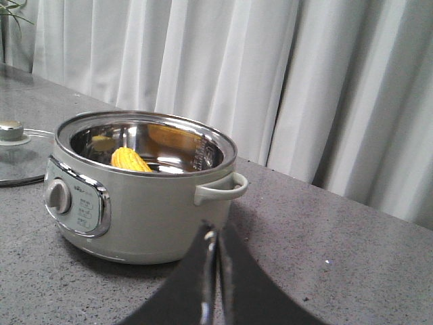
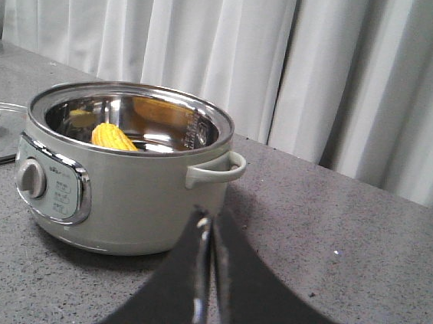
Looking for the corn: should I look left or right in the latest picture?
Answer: Left
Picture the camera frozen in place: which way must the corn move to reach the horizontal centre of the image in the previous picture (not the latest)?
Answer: Right
